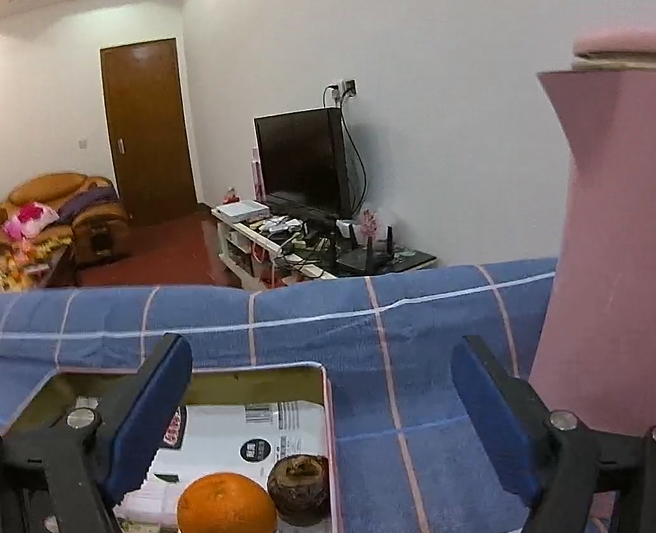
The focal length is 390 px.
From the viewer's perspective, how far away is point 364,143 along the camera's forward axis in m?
1.546

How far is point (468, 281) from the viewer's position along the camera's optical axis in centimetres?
27.9

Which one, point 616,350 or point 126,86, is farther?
point 126,86

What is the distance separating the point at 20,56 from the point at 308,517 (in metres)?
4.775

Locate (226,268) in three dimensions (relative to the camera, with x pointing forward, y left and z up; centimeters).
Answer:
(272.5, 72.3, -1.7)

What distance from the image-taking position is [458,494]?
175 mm

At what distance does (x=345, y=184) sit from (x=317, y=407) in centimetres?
135.1

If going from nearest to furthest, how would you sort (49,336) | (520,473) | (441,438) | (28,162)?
(520,473)
(441,438)
(49,336)
(28,162)

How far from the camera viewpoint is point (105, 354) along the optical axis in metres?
0.272

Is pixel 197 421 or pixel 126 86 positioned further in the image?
pixel 126 86

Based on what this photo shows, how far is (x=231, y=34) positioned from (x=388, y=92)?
1799 mm

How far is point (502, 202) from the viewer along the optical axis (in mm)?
1064

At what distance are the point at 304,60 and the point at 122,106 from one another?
2877mm

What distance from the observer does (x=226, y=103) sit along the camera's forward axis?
113.15 inches

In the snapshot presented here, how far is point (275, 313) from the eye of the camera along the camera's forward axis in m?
0.279

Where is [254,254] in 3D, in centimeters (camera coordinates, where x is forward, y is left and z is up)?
(201.5, 38.3, 5.9)

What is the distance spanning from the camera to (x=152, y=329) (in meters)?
0.281

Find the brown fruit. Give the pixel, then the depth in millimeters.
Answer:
(298, 488), 169 millimeters
